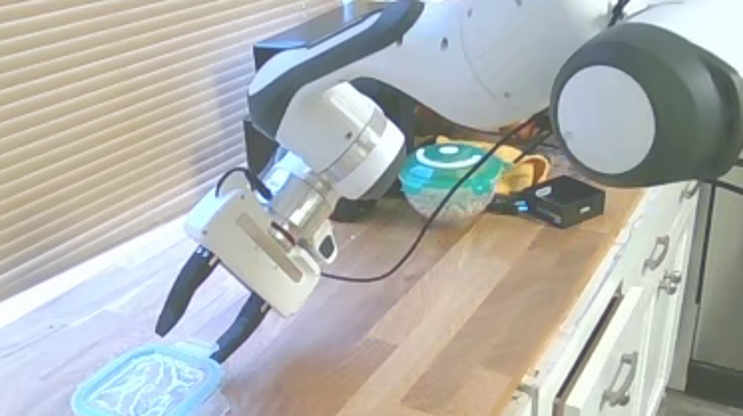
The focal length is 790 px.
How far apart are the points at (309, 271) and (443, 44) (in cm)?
38.3
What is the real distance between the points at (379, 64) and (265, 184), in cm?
25.1
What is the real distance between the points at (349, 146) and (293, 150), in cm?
5.9
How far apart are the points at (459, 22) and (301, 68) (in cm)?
17.5
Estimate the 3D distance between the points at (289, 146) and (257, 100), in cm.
5.7
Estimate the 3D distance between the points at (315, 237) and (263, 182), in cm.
8.6
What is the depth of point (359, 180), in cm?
81.0
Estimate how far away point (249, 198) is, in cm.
83.6
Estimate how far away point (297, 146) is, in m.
0.798
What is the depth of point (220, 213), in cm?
81.3
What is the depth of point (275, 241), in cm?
88.7
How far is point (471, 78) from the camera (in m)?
0.626
